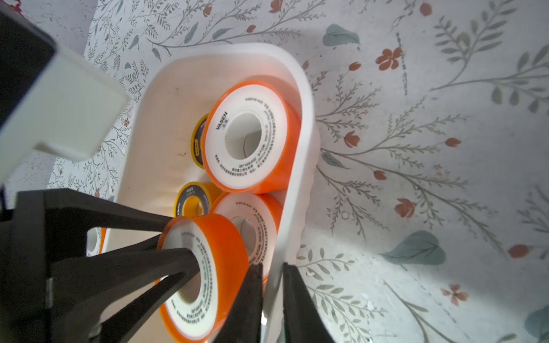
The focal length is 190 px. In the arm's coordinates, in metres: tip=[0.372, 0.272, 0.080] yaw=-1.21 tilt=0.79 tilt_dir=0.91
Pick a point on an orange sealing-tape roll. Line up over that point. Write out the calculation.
Orange sealing-tape roll: pixel (244, 172)
Where the gripper would land: (273, 277)
Offset right in the image ≈ -0.026 m
Offset up in the image ≈ 0.053 m
Image right, in the arm's axes = (cos(yaw), sin(yaw)) = (cos(-1.21), sin(-1.21)) = (0.353, -0.936)
Image up, in the arm's axes = (-sin(yaw), cos(yaw)) = (0.936, 0.353)
Move = offset right * image right + offset up * image up = -0.026 * (0.353, -0.936) + 0.053 * (0.936, 0.353) = (0.040, 0.043) m
New position = tip + move = (0.372, 0.272) + (0.040, 0.043) = (0.412, 0.315) m
Length of the move = sqrt(0.040^2 + 0.043^2) = 0.059 m
Lined up before moving (within 0.02 m)? 0.059 >= 0.02, so no
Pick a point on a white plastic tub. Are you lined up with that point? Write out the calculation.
White plastic tub: pixel (195, 76)
Where the gripper would land: (273, 277)
Offset right in the image ≈ -0.075 m
Offset up in the image ≈ 0.129 m
Image right, in the arm's axes = (cos(yaw), sin(yaw)) = (cos(-1.21), sin(-1.21)) = (0.353, -0.936)
Image up, in the arm's axes = (-sin(yaw), cos(yaw)) = (0.936, 0.353)
Move = offset right * image right + offset up * image up = -0.075 * (0.353, -0.936) + 0.129 * (0.936, 0.353) = (0.094, 0.116) m
New position = tip + move = (0.372, 0.272) + (0.094, 0.116) = (0.466, 0.388) m
Length of the move = sqrt(0.094^2 + 0.116^2) = 0.149 m
Lined up (within 0.02 m)? 0.149 >= 0.02, so no
